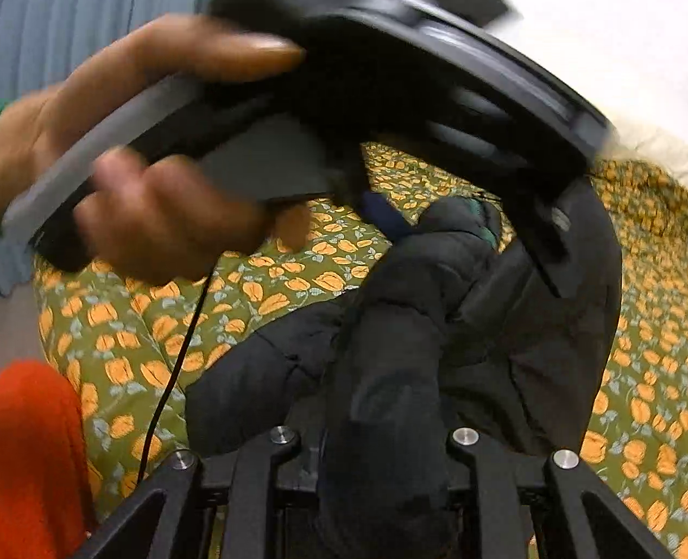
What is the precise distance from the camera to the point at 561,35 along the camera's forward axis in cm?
112.0

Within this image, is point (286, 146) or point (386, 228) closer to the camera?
point (286, 146)

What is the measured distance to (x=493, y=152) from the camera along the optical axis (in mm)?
88

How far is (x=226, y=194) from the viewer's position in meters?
0.09

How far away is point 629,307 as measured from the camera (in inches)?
18.97

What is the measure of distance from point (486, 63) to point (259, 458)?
11.8cm

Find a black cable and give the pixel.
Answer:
[180,357]

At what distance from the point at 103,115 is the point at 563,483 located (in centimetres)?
16.6

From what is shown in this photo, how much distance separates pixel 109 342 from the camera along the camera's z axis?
32.1 cm

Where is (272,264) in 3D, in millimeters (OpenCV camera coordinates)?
(-116, -25, 536)

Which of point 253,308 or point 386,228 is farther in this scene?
point 253,308

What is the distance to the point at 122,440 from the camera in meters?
0.24

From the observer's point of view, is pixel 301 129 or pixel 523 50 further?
pixel 523 50

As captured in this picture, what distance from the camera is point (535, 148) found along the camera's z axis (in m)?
0.07

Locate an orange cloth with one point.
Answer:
(8, 476)

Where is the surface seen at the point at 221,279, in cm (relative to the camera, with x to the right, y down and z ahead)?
(-18.7, 0.0, 48.9)

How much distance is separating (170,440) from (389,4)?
33.8 cm

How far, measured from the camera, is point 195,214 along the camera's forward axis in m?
0.09

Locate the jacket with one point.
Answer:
(389, 395)

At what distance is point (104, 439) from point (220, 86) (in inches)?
12.55
